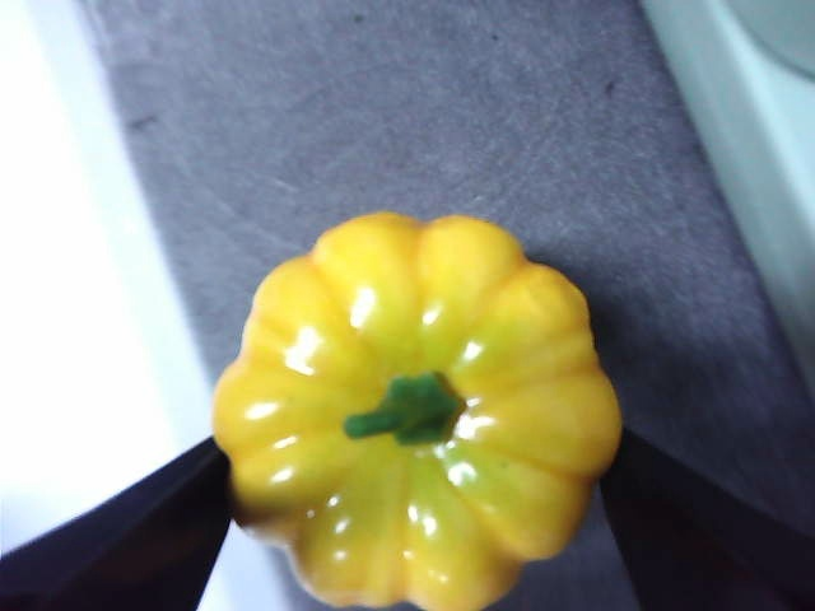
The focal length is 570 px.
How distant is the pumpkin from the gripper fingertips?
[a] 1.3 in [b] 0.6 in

[a]

